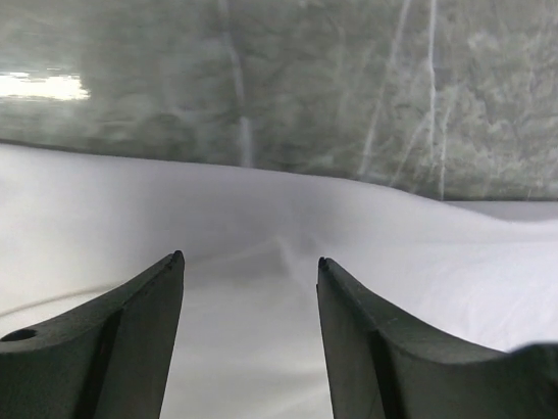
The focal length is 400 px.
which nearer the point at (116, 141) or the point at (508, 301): point at (116, 141)
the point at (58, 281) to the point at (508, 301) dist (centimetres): 27.0
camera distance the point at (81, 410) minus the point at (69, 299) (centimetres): -9.9
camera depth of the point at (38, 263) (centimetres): 15.8
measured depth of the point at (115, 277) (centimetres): 17.1
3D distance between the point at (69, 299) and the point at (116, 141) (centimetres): 7.1
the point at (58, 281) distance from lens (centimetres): 16.3
